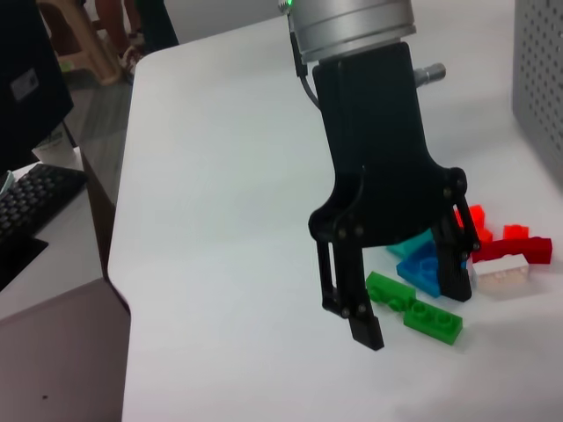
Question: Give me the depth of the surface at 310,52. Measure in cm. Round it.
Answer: ~24 cm

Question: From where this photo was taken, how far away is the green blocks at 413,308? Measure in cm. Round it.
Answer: ~33 cm

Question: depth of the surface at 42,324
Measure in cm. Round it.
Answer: ~74 cm

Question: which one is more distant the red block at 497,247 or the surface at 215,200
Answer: The surface at 215,200

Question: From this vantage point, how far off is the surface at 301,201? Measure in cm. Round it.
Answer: ~44 cm

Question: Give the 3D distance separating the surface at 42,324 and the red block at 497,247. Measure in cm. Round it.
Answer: ~63 cm

